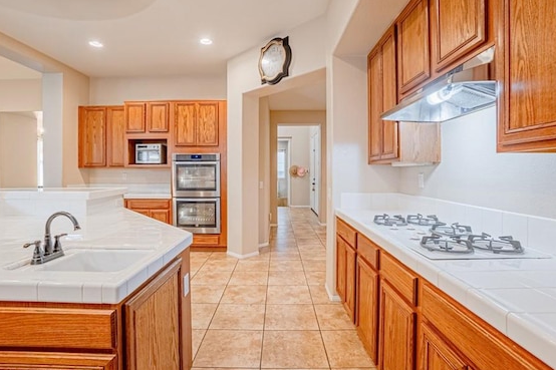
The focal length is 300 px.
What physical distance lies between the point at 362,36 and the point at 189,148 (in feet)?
10.2

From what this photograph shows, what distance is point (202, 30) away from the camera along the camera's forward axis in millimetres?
3430

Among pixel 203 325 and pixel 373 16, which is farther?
pixel 203 325

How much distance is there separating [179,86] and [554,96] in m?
5.06

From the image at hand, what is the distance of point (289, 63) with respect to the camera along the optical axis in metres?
3.36

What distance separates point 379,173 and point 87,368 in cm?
251

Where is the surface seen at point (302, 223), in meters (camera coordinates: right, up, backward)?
(0.58, -0.90, -7.04)

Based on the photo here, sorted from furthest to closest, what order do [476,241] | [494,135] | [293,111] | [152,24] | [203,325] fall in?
[293,111]
[152,24]
[203,325]
[494,135]
[476,241]

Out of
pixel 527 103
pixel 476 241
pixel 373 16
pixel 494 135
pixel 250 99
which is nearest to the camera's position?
pixel 527 103

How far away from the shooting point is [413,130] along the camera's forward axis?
85.4 inches

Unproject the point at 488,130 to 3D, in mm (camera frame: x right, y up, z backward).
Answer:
(1216, 315, -1703)

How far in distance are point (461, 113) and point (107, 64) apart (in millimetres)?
4802

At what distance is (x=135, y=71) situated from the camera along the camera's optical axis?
189 inches

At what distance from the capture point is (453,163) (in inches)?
79.5

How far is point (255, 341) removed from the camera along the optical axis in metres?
2.18

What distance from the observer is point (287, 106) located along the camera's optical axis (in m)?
6.13

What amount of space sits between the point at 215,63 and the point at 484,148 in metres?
3.84

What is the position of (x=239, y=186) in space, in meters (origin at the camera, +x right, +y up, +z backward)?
(-0.56, -0.01, -4.24)

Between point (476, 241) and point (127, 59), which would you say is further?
point (127, 59)

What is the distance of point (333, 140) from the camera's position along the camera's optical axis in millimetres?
2744

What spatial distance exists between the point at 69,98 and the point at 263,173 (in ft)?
10.7

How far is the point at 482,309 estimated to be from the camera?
2.73ft
